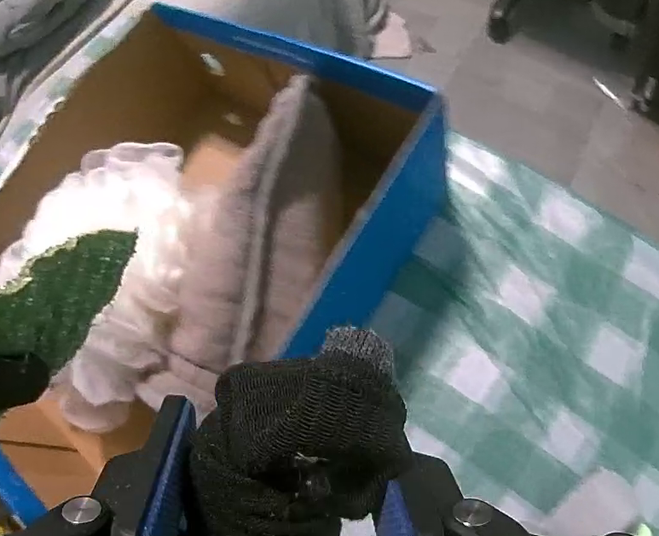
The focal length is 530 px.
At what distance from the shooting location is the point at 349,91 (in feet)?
0.95

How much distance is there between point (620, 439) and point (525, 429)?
6.2 cm

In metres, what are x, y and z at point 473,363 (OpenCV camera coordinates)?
(0.088, 0.057, 0.308)

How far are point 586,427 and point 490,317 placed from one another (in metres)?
0.09

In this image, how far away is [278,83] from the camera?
333 mm

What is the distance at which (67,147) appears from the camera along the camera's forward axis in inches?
12.99

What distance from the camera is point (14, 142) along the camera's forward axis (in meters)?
0.47

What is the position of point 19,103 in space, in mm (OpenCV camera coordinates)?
(-604, -332, 873)

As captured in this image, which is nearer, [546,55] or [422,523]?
[422,523]

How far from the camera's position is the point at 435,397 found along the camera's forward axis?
30.7 centimetres

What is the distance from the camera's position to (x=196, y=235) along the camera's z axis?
0.28 meters

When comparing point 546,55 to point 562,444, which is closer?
point 562,444

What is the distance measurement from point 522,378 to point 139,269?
0.23 metres

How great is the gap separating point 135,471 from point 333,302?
0.17 meters

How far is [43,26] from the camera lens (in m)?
0.84

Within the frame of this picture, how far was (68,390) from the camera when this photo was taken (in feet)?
0.96

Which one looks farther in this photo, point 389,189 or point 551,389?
point 551,389

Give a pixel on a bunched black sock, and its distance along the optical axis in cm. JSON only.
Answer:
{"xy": [298, 456], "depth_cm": 8.4}
